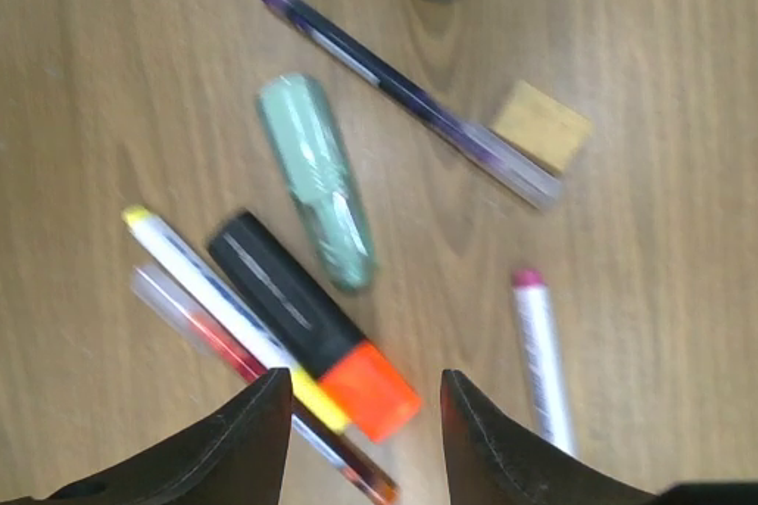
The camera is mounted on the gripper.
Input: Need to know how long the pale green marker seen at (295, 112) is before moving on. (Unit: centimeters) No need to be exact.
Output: 9
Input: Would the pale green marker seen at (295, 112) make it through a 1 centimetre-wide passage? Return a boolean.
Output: False
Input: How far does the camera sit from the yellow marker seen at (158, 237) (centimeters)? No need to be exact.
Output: 23
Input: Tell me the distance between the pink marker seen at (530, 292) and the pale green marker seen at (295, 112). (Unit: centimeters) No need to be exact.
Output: 11
